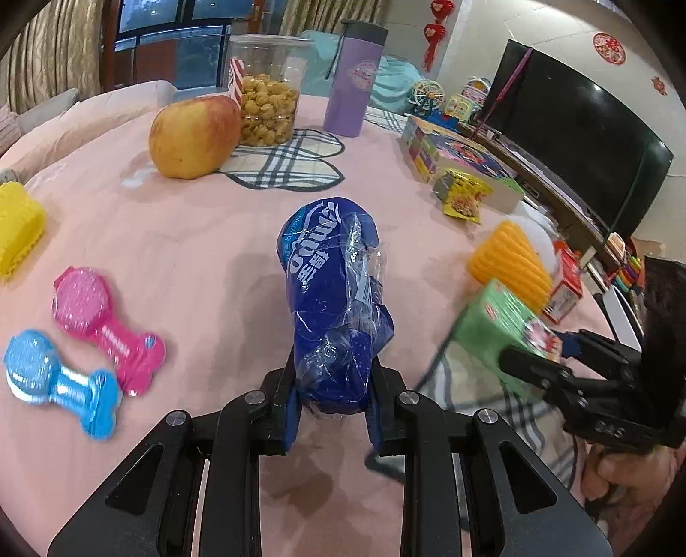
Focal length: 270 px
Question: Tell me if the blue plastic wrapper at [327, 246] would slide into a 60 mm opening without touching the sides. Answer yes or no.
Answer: Yes.

